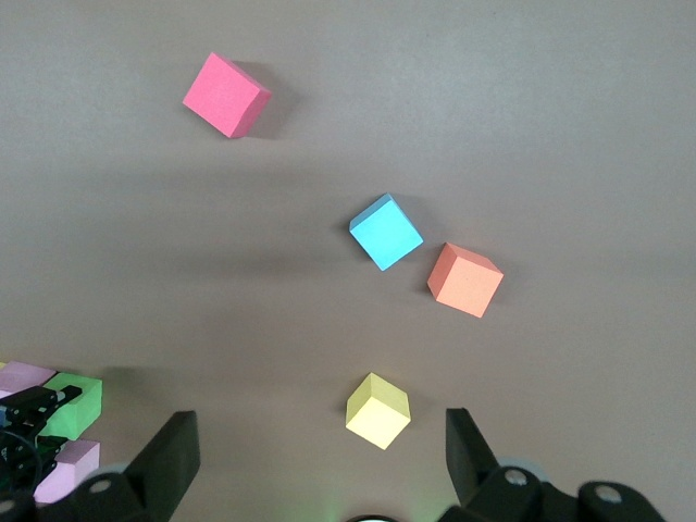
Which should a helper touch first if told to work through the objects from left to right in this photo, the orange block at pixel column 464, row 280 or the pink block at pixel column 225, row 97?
the pink block
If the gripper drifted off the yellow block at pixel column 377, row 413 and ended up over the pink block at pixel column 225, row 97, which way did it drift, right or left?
left
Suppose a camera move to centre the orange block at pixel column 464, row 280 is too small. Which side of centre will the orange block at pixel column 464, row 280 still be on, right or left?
right
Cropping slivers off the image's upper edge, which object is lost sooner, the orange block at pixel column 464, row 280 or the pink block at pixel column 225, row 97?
the pink block
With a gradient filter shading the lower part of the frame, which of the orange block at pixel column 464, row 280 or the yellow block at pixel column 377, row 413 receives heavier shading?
the yellow block
